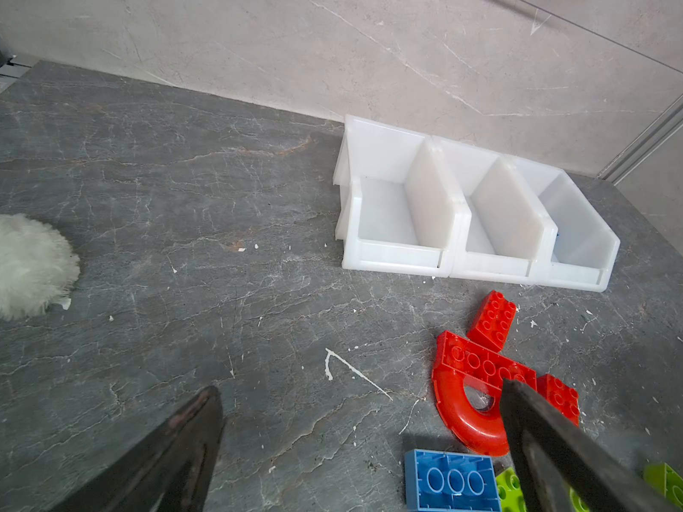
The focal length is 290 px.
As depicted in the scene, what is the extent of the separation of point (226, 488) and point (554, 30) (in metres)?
0.70

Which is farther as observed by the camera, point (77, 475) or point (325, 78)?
point (325, 78)

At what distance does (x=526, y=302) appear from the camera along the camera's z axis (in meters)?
0.35

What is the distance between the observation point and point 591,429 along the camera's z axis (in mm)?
272

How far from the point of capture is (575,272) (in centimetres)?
33.9

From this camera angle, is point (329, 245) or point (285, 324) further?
point (329, 245)

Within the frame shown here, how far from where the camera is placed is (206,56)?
0.43 m

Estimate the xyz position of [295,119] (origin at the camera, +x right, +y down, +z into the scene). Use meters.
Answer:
(-0.072, -0.204, 0.454)

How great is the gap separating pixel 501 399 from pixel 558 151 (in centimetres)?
75.1

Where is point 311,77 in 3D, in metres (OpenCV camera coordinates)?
(-0.048, -0.274, 0.463)

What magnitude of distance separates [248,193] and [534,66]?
0.54m

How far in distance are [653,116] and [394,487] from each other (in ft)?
2.90

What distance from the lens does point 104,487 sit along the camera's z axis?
64 mm

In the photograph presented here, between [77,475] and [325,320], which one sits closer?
[77,475]

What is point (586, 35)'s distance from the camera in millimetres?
444

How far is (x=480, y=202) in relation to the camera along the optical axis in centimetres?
42.1

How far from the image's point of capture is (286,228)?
1.066ft

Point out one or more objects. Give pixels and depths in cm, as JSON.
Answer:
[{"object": "arch", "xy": [467, 412], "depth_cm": 24.1}]
